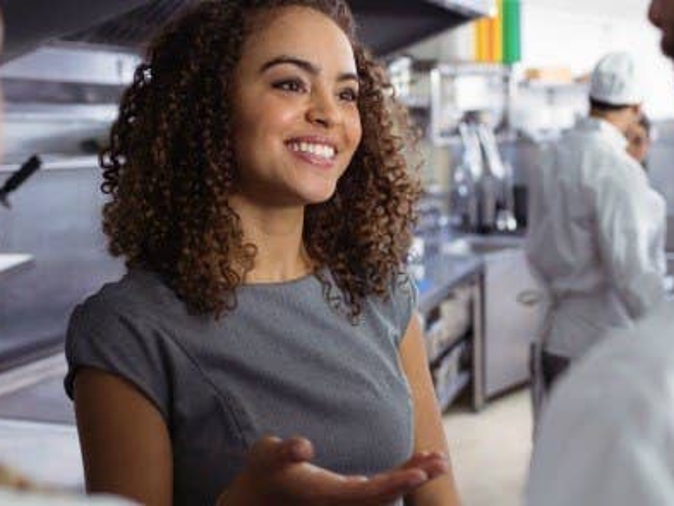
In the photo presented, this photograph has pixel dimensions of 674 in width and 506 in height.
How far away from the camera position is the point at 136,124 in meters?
1.51

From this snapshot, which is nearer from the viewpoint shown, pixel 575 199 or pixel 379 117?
pixel 379 117

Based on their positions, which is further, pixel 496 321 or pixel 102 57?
pixel 496 321

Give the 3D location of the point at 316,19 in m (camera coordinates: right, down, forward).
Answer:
(-0.03, -0.31, 1.45)

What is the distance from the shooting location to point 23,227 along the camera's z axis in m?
3.25

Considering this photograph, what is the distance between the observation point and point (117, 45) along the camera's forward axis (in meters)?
2.60

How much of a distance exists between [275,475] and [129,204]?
0.51 metres

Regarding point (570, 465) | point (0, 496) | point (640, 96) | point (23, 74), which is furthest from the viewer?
point (640, 96)

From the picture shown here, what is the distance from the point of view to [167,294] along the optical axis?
1355mm

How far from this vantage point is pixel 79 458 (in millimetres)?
1930

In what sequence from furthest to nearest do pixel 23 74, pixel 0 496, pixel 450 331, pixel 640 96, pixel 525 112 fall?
1. pixel 525 112
2. pixel 450 331
3. pixel 640 96
4. pixel 23 74
5. pixel 0 496

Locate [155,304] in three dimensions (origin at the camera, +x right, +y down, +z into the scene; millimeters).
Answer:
(-220, 62, 1332)

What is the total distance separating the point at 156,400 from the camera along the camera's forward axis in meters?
1.28

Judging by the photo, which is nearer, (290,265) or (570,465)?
(570,465)

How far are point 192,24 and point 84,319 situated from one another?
439mm

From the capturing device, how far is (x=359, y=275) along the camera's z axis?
1515mm

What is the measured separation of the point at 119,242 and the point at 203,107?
0.21 m

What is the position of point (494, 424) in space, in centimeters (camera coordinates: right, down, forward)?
(71, 77, 478)

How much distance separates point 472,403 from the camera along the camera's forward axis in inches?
198

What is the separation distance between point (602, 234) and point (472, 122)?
2.63 meters

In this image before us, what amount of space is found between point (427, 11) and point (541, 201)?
0.94 meters

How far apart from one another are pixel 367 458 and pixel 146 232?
0.41 meters

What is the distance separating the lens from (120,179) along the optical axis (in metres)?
1.51
